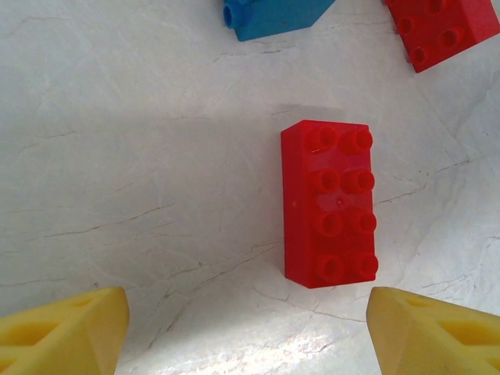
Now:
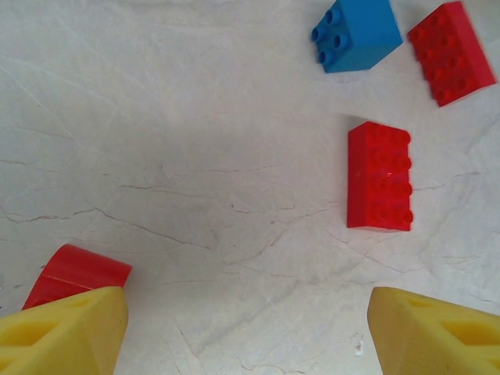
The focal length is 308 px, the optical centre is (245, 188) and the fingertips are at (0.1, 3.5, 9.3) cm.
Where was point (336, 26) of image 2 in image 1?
out of view
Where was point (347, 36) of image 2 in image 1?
out of view
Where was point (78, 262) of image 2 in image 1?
out of view
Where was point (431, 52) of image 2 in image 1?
out of view
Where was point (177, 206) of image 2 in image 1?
out of view
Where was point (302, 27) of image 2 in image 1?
out of view
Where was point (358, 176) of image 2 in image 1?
[295, 206]
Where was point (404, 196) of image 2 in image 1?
[363, 234]
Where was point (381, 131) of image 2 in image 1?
[326, 133]
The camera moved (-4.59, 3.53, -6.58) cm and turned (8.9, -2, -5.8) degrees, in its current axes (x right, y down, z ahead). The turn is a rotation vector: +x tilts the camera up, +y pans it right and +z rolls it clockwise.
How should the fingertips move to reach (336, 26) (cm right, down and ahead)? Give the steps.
Same point in image 1: out of view, so can't triangulate
Depth ≈ 18.4 cm
Right of the camera = (x − centre x) × depth ÷ focal length = (336 − 245) × 18.4 ÷ 308 = 5.4 cm
Down from the camera = (y − centre y) × depth ÷ focal length = (26 − 188) × 18.4 ÷ 308 = -9.7 cm
Offset = (right, down, depth) − fingertips = (5.4, -9.7, 18.4) − (0.1, 3.5, 9.3) = (5.3, -13.2, 9.1) cm
If I closed now, would that point be between the fingertips? no
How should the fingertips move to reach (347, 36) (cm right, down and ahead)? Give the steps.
Same point in image 1: out of view, so can't triangulate
Depth ≈ 17.8 cm
Right of the camera ≈ 6.0 cm
Down from the camera ≈ -8.9 cm
Offset = (right, down, depth) − fingertips = (6.0, -8.9, 17.8) − (0.1, 3.5, 9.3) = (5.9, -12.4, 8.5) cm
If I closed now, would that point be between the fingertips? no
